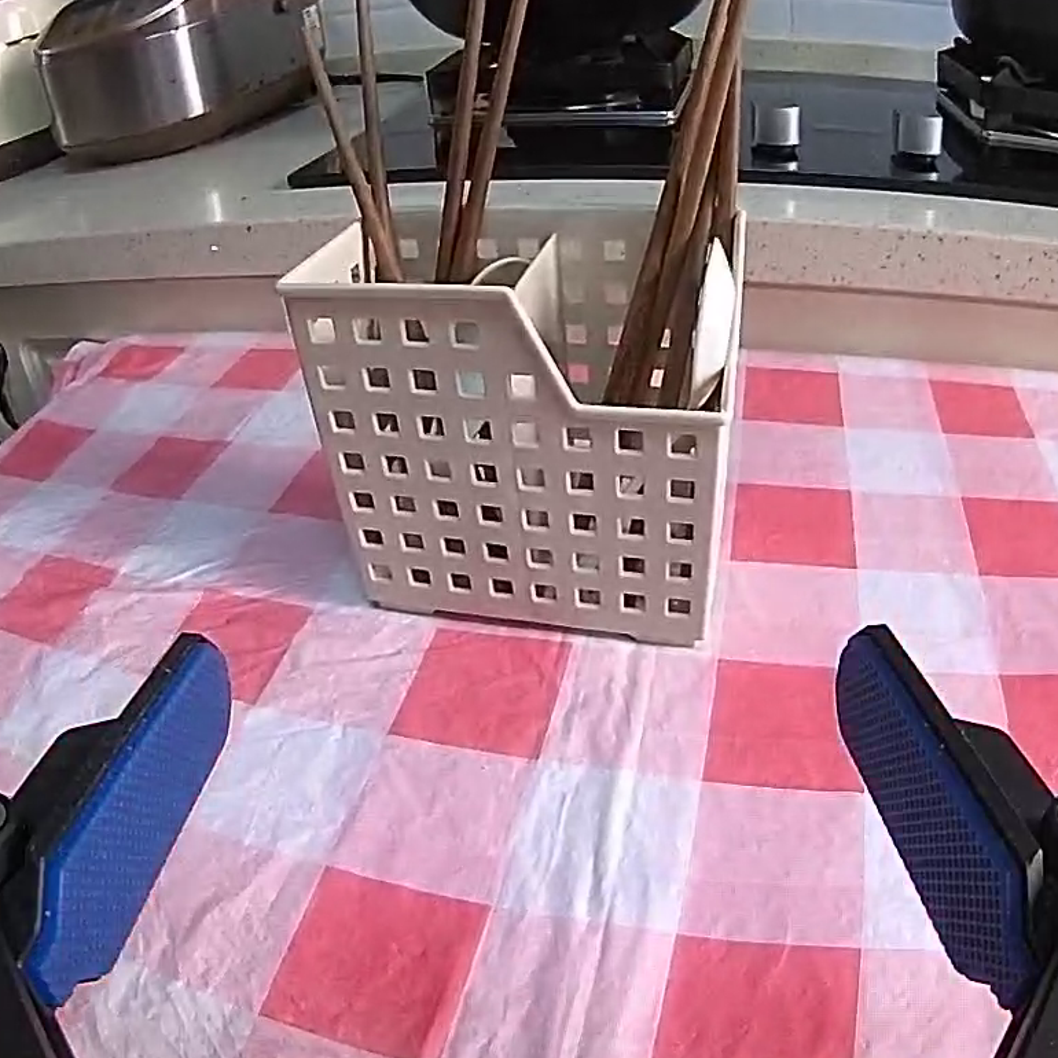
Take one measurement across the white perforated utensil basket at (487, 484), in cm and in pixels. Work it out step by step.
Real size: about 15.8 cm
Edges: (509, 210), (509, 620)
Size in the image = 620 - 210 = 410 px
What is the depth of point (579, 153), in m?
0.598
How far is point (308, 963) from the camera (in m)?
0.211
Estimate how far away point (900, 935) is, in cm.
20.1
